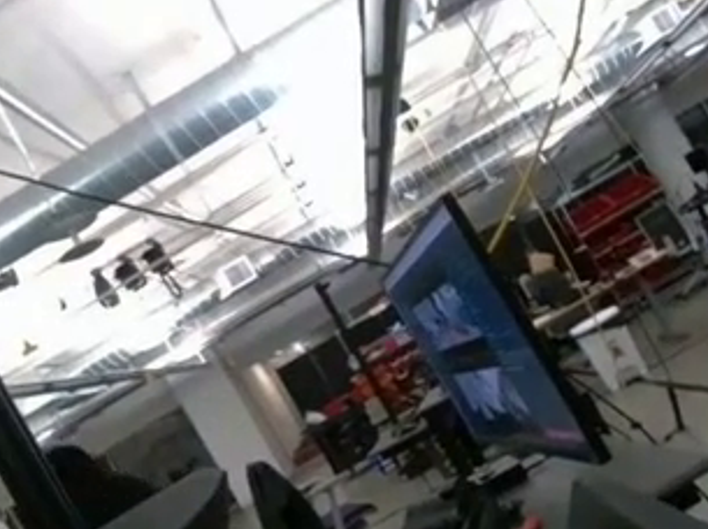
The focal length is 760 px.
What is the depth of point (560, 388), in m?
1.031
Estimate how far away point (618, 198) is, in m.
5.691
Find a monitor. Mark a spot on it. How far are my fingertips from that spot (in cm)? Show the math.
Where the fingertips would meet: pixel (404, 502), depth ≈ 10.9 cm
Monitor: pixel (481, 342), depth ≈ 122.5 cm
Ahead = object depth − fingertip depth = 122.5 − 10.9 = 111.6 cm
Right of the fingertips ≈ 23.4 cm
Down from the fingertips ≈ -7.0 cm
Straight-line distance = √(ahead² + right² + down²) = √(111.6² + 23.4² + (-7.0)²) = 114.2 cm
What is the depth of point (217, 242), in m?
5.625
